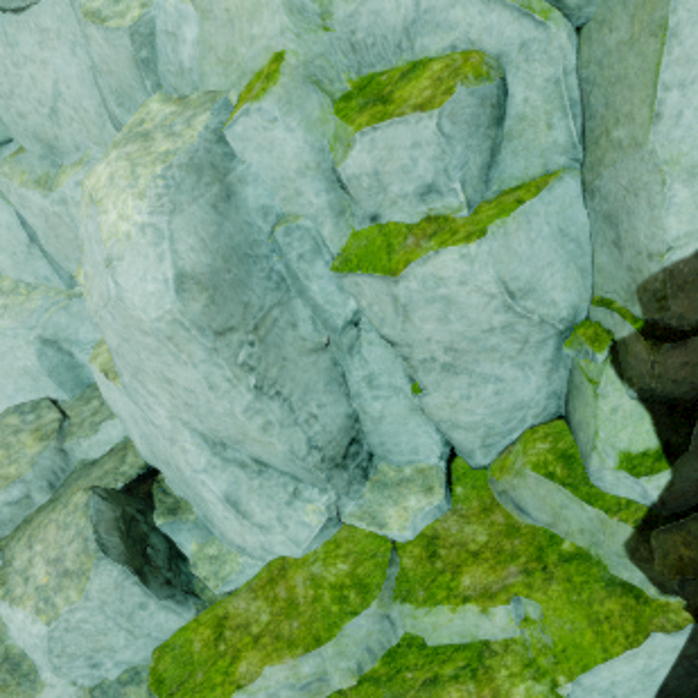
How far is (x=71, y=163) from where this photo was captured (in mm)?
11248

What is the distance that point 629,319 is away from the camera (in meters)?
7.31

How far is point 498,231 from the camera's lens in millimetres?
7208

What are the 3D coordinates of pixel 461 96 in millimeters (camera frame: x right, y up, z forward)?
(1043, 2322, 7076)

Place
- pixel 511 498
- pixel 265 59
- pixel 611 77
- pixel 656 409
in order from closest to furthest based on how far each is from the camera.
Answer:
pixel 611 77 → pixel 656 409 → pixel 265 59 → pixel 511 498

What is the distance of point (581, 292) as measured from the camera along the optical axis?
25.8 ft

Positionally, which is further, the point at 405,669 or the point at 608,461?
the point at 405,669

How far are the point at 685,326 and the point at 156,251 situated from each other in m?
5.12

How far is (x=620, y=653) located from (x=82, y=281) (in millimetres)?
7637

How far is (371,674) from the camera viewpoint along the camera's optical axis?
8.42 metres

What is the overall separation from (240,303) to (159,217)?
127cm

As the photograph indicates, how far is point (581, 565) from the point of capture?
800 centimetres

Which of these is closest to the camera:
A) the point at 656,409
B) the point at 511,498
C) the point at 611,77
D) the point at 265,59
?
the point at 611,77

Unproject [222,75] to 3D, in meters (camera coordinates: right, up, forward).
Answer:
(-1.43, 3.02, 8.44)

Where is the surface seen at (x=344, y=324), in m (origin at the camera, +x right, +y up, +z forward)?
(-0.06, 0.26, 8.74)

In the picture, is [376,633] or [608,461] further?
[376,633]

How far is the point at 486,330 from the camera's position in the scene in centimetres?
778

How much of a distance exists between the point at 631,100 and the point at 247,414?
489cm

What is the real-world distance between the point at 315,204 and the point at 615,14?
3337 millimetres

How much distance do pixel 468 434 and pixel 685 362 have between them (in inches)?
114

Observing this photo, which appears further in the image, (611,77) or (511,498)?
(511,498)

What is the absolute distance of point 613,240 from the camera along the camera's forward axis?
7438mm

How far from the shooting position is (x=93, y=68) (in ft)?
31.3
